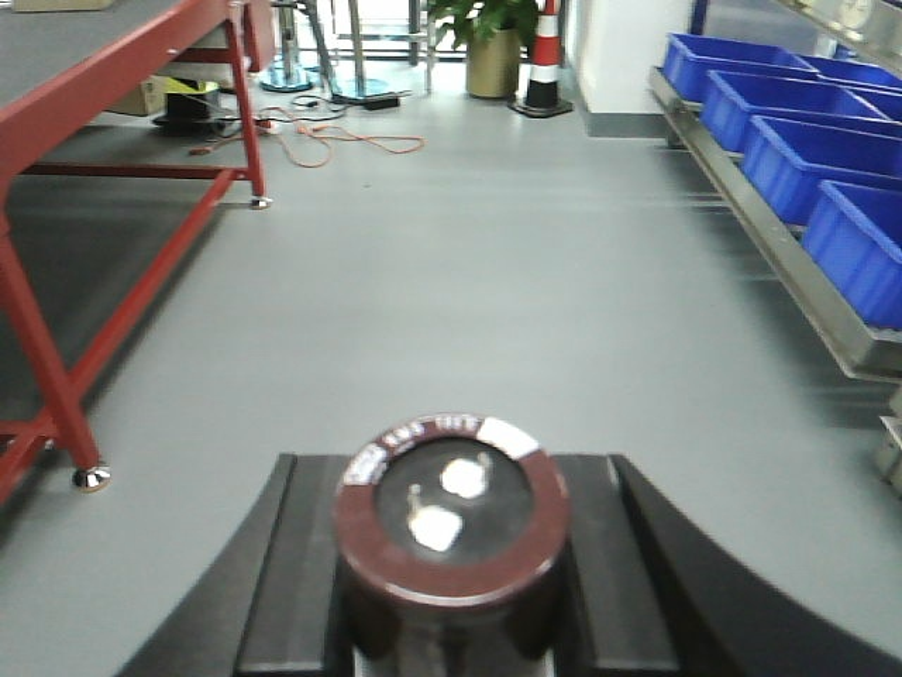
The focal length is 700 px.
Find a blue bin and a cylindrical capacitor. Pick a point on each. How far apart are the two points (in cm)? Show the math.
Blue bin: at (853, 236), depth ≈ 130.8 cm
Cylindrical capacitor: at (453, 507), depth ≈ 9.5 cm
Offset in the image plane ≈ 76.3 cm
Depth offset = 130.8 - 9.5 = 121.3 cm
Straight-line distance = √(offset in the image plane² + depth offset²) = √(76.3² + 121.3²) = 143.3 cm
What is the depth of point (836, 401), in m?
1.69
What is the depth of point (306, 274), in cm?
224.1
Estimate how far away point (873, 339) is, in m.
1.21
